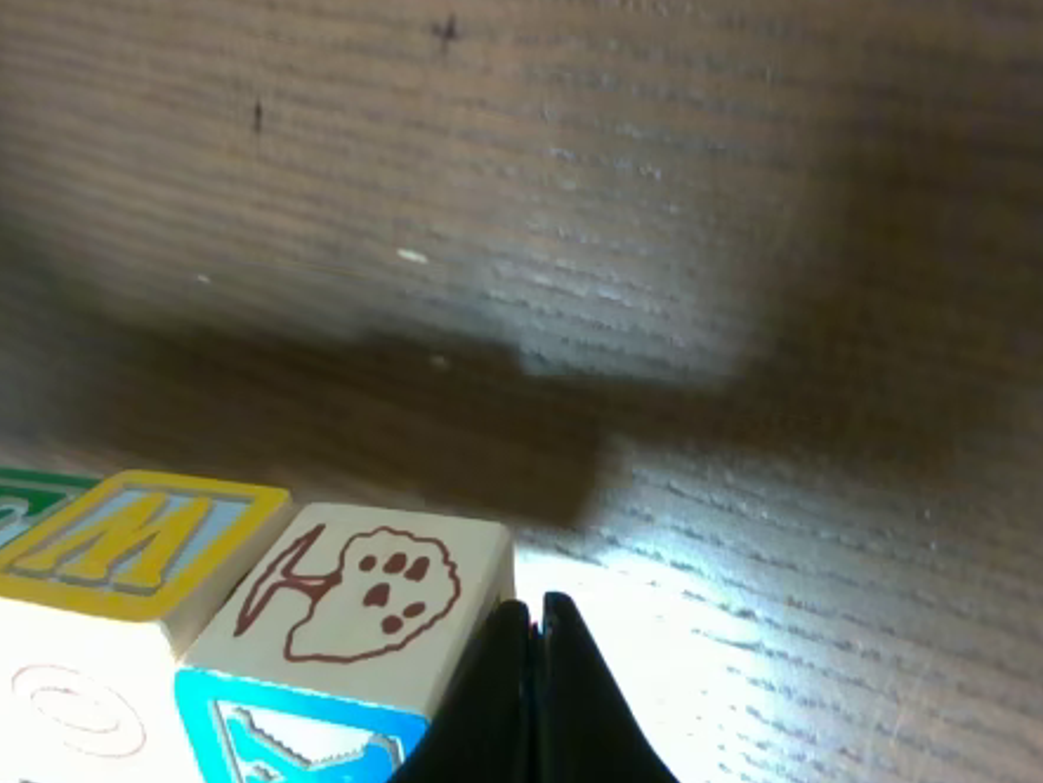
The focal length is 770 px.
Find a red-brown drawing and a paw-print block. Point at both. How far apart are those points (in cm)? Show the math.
Red-brown drawing: pixel (390, 588), depth ≈ 9.3 cm
Paw-print block: pixel (317, 668), depth ≈ 8.3 cm
Offset across the image ≈ 0.9 cm
Depth offset = 9.3 - 8.3 = 1.0 cm
Straight-line distance = √(offset across the image² + depth offset²) = √(0.9² + 1.0²) = 1.3 cm
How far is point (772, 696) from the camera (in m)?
0.12
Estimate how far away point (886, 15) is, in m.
0.10
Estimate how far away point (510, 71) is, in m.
0.12
